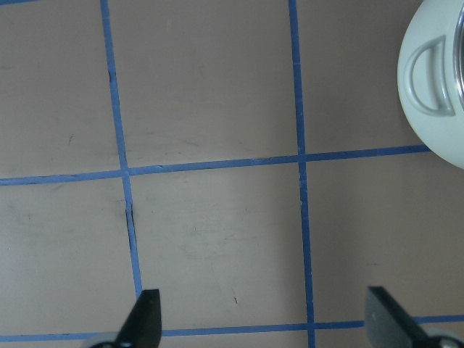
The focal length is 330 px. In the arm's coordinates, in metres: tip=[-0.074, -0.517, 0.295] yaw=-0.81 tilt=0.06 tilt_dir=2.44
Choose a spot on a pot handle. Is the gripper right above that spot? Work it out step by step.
Pot handle: pixel (436, 72)
Where the gripper would land: (256, 193)
Offset right in the picture ≈ 0.162 m
Offset up in the picture ≈ 0.133 m
Picture right, in the arm's axes = (cos(yaw), sin(yaw)) = (cos(-0.81), sin(-0.81)) = (0.689, -0.724)
Picture up, in the arm's axes = (-sin(yaw), cos(yaw)) = (0.724, 0.689)
Move = offset right * picture right + offset up * picture up = 0.162 * (0.689, -0.724) + 0.133 * (0.724, 0.689) = (0.208, -0.026) m
Target = tip + move = (-0.074, -0.517) + (0.208, -0.026) = (0.134, -0.543) m
Length of the move = sqrt(0.208^2 + (-0.026)^2) = 0.210 m
Lined up (within 0.02 m)? 0.210 >= 0.02, so no
